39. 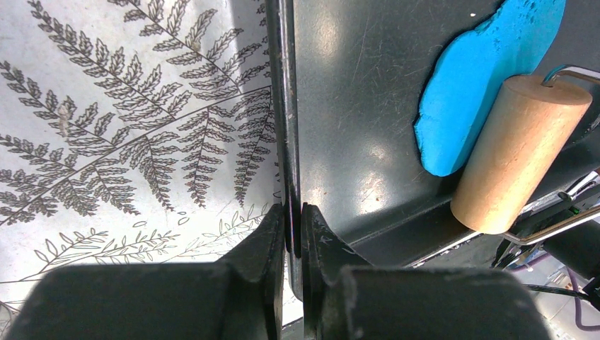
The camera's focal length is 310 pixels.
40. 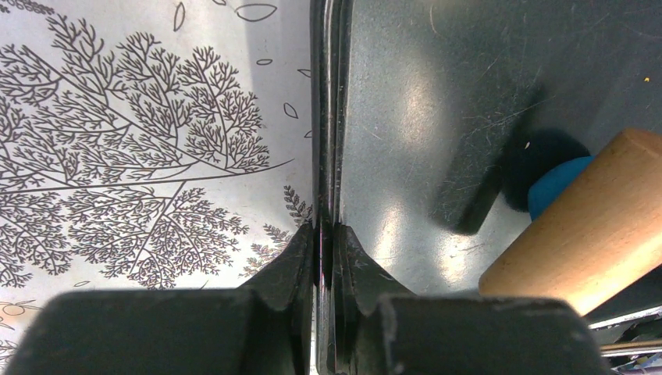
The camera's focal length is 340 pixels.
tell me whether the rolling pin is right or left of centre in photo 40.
right
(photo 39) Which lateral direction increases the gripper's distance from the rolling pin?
left
